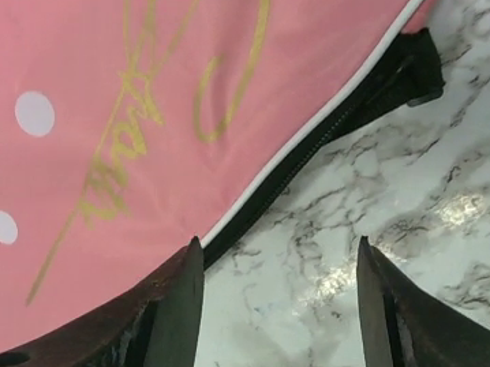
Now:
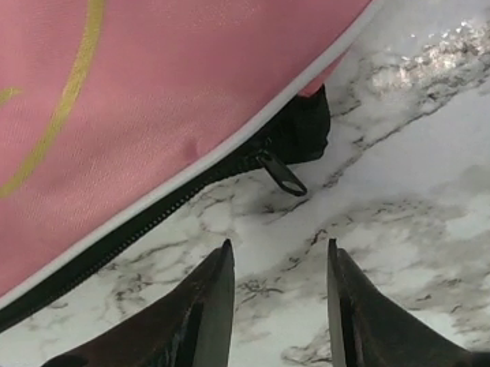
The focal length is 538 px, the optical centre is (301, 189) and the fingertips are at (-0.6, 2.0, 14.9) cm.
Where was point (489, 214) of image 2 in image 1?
out of view
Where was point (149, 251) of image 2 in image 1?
[317, 199]
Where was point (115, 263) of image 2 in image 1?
[292, 212]
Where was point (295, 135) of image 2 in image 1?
[413, 77]
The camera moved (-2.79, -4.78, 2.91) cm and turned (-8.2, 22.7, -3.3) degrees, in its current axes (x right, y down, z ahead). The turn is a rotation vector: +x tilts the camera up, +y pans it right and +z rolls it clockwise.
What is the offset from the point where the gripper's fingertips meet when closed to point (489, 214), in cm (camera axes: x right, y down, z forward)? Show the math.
Same point in image 1: out of view, so can't triangulate
Estimated depth ≈ 16.4 cm
Right of the camera = (x − centre x) × depth / focal length = (489 − 301) × 16.4 / 538 = 5.7 cm
Down from the camera = (y − centre y) × depth / focal length = (214 − 189) × 16.4 / 538 = 0.8 cm
From the fingertips = (right, down, depth) − fingertips = (5.7, 0.8, 16.4) − (-0.6, 2.0, 14.9) = (6.3, -1.2, 1.5) cm
Between the fingers? no
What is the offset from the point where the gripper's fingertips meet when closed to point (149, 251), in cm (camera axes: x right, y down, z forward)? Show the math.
Same point in image 1: (317, 199)
Lens distortion: small
With the camera's turn undone = (317, 199) rotated by (8.2, -22.7, 3.3) degrees = (95, 113)
Disparity in y = 113 − 251 = -138 px
Pixels from centre = 113 − 189 = -76 px
Depth = (focal length × move down − pixels from centre × move ahead) / disparity = (538 × (-4.78) − (-76) × 2.91) / (-138) = (-2571.64 − (-221.16)) / (-138) = -2350.48 / (-138) = 17.0 cm
Right of the camera = (x − centre x) × depth / focal length = (149 − 301) × 17.0 / 538 = -4.8 cm
Down from the camera = (y − centre y) × depth / focal length = (251 − 189) × 17.0 / 538 = 2.0 cm
From the fingertips = (right, down, depth) − fingertips = (-4.8, 2.0, 17.0) − (-0.6, 2.0, 14.9) = (-4.2, 0.0, 2.1) cm
Between the fingers? maybe
